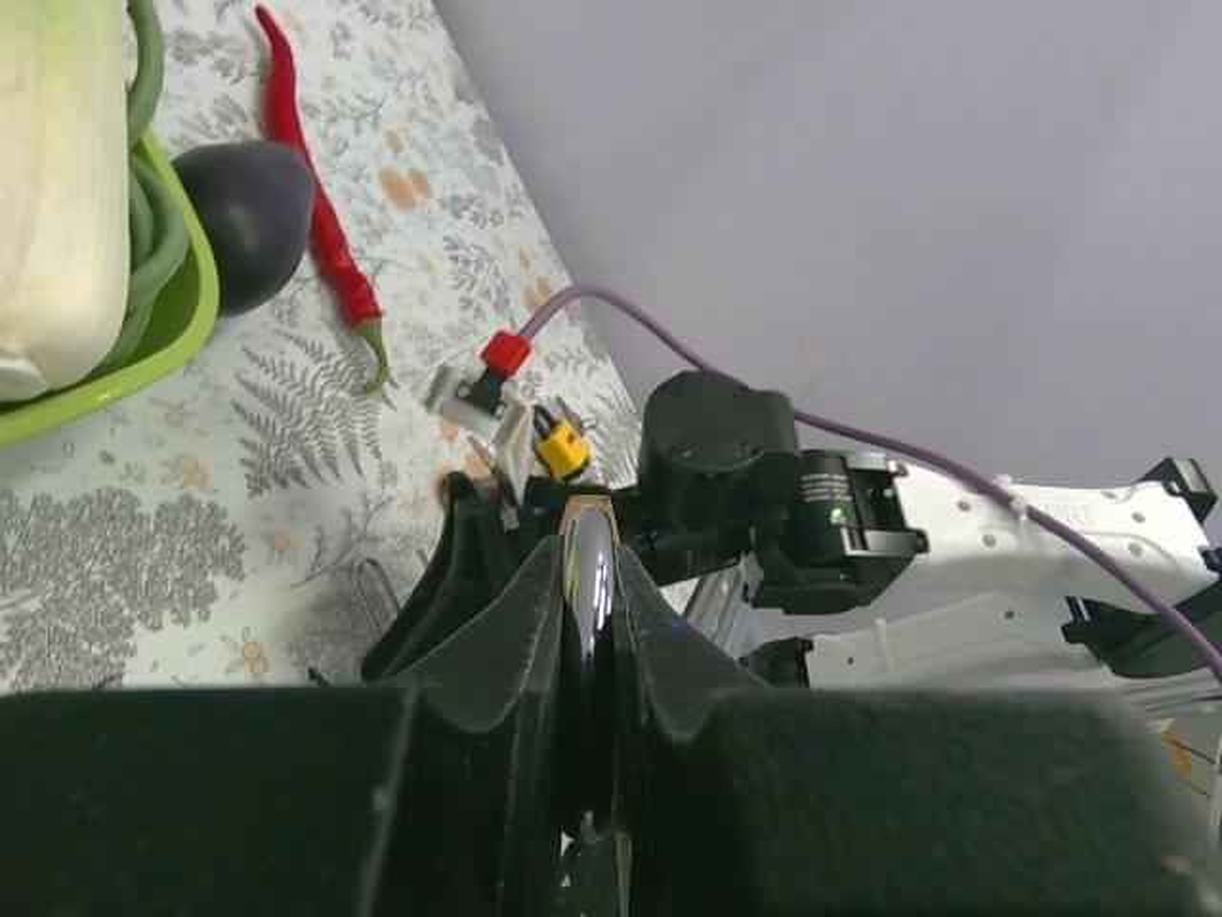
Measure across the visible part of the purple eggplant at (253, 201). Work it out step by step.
Actual size: about 7.7 cm
Edge pixels: (235, 144), (281, 289)
Size in pixels = sqrt((281 - 235)^2 + (289 - 144)^2) = 152 px
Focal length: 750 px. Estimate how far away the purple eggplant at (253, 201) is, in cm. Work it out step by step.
Distance from the camera = focal length * actual size / size in pixels = 750 * 7.7 / 152 = 38.0 cm
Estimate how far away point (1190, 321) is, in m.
0.690
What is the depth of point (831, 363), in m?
0.813
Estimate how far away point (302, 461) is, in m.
0.423
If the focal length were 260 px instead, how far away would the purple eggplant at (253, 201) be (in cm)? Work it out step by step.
Distance from the camera = focal length * actual size / size in pixels = 260 * 7.7 / 152 = 13.2 cm
